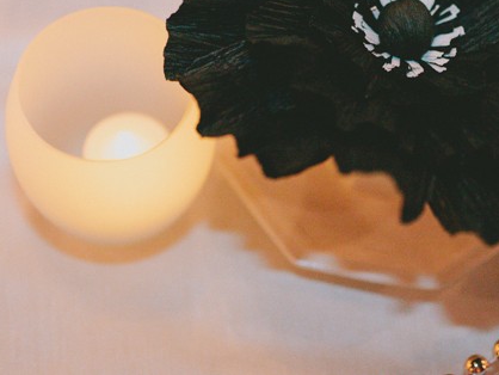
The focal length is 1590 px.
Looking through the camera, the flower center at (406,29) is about 52.8 cm away.
